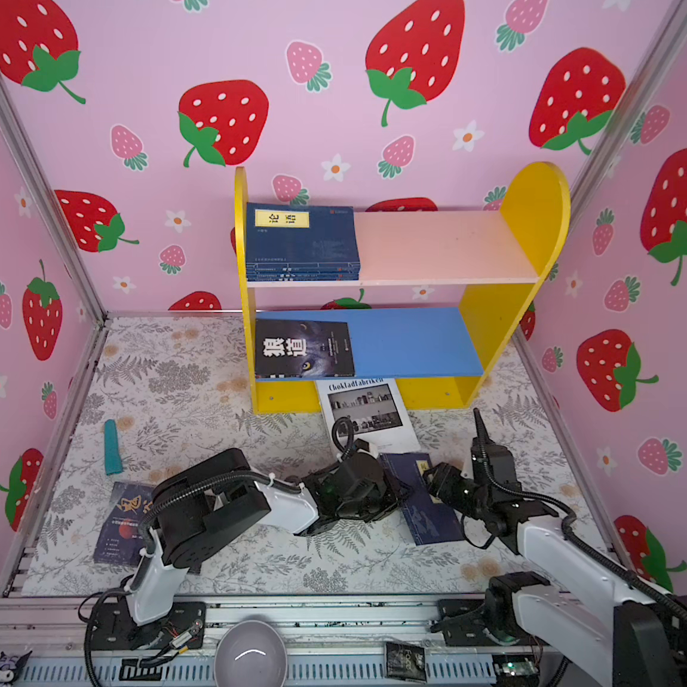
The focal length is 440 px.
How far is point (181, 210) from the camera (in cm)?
104.3
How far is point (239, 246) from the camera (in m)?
0.672
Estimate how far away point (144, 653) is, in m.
0.721
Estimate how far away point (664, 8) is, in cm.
74.7
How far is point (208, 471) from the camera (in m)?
0.535
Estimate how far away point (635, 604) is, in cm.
44.1
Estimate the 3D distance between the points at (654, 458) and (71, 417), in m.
1.230
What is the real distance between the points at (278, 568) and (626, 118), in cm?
109.8
